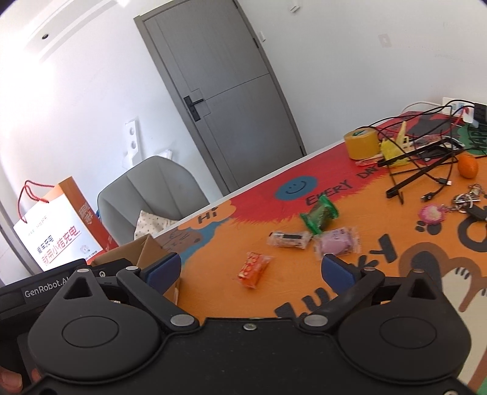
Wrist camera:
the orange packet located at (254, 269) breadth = 2.9 centimeters
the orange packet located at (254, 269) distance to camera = 29.4 centimeters
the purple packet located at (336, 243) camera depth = 26.2 centimeters
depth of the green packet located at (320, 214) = 31.9 centimeters
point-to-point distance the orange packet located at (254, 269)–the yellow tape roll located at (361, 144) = 34.5 centimeters
